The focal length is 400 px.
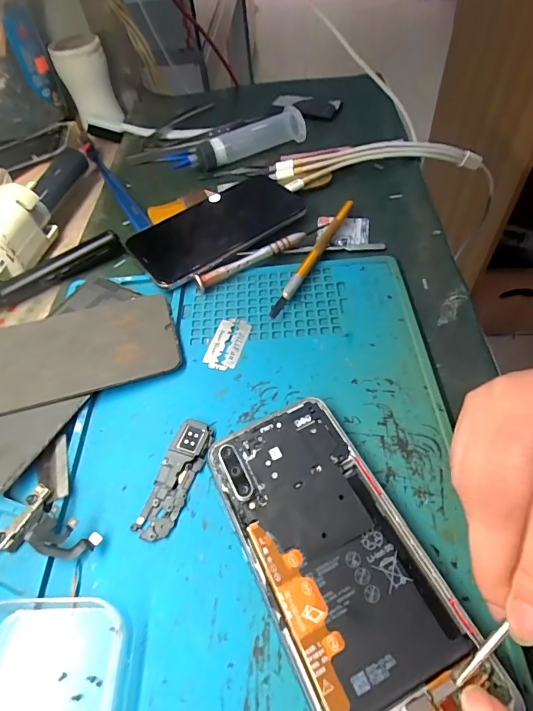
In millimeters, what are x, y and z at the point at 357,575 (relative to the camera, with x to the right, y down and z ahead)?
(40, 96, 177)

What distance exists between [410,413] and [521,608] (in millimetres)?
101

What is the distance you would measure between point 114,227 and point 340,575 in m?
0.33

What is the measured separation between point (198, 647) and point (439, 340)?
211mm

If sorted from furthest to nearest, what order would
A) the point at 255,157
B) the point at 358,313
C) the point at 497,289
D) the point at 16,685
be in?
the point at 497,289 → the point at 255,157 → the point at 358,313 → the point at 16,685

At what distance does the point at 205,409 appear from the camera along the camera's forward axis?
241 millimetres

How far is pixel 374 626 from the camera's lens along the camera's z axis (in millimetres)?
166

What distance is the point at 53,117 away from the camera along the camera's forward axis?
0.45 meters

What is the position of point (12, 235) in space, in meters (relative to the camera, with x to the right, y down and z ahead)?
(-0.190, -0.090, 0.302)

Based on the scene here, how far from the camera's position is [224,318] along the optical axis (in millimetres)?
283

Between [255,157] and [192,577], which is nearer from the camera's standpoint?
[192,577]

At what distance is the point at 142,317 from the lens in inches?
10.98

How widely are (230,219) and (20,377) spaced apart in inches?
7.59

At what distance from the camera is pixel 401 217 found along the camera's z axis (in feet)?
1.08

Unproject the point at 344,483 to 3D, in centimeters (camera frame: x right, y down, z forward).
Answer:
(3.9, 6.3, 20.1)

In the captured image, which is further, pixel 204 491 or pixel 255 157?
pixel 255 157

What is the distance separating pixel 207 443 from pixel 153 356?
7.0 cm

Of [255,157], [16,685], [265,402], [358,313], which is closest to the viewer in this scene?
[16,685]

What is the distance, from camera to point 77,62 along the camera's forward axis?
1.359ft

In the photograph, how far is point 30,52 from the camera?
409 millimetres

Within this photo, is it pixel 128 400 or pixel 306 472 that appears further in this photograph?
pixel 128 400

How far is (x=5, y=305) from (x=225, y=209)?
0.615 feet

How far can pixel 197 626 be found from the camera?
0.18 metres
